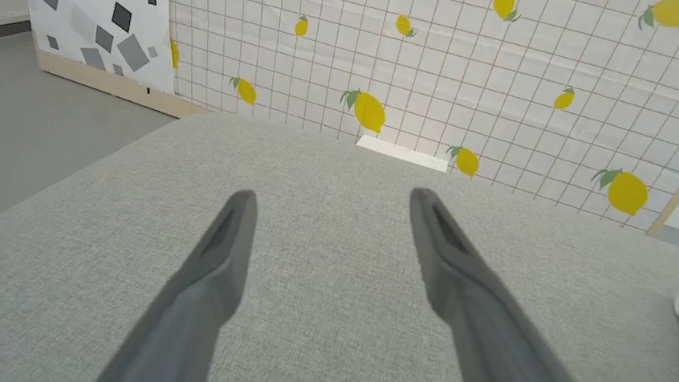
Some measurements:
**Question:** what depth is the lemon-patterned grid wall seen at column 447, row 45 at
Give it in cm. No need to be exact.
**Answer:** approximately 85 cm

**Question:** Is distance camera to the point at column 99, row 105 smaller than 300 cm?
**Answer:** yes

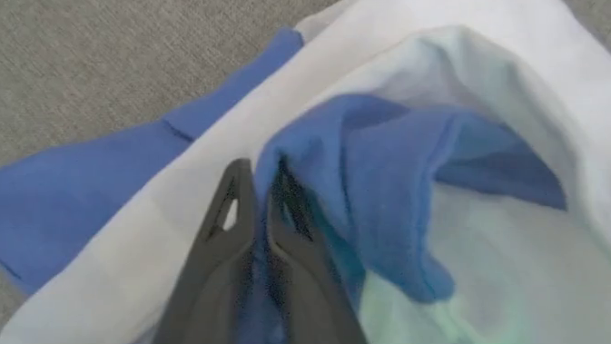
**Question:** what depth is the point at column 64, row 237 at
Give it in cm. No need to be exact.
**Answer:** approximately 13 cm

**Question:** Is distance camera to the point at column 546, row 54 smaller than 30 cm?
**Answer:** yes

